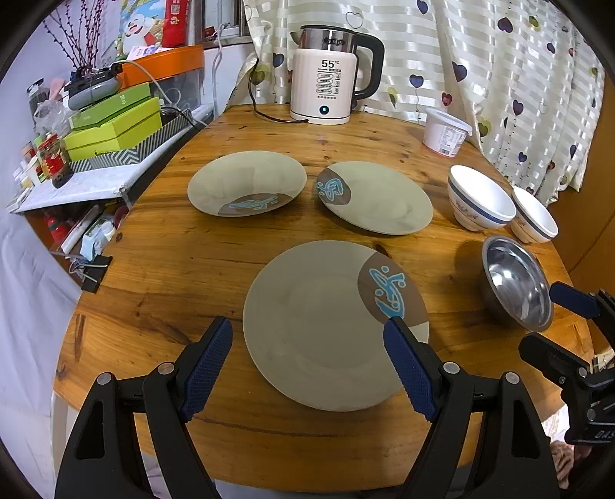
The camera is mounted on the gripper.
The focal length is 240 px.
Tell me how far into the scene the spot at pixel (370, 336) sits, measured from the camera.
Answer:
7.0 inches
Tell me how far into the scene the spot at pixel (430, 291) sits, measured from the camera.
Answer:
8.3 inches
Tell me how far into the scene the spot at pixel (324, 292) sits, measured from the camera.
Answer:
7.9 inches
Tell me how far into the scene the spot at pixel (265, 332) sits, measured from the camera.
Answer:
6.6 inches
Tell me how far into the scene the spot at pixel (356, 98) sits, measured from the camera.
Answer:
18.4 inches
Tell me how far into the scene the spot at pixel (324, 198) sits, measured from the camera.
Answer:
10.0 inches
